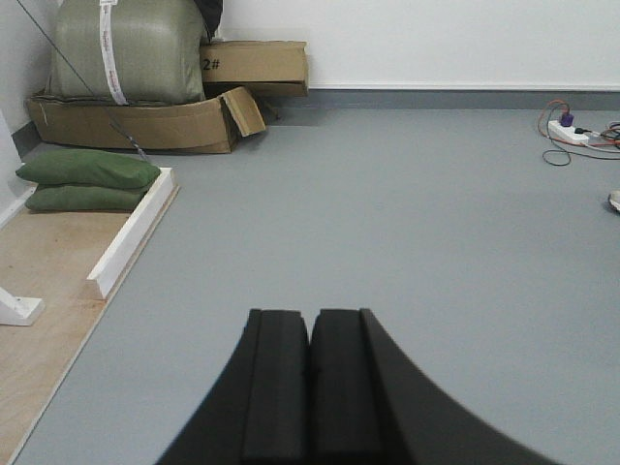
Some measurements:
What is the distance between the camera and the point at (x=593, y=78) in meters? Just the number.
2.41

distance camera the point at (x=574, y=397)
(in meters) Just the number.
1.12

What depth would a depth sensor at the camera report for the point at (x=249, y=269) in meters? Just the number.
1.52

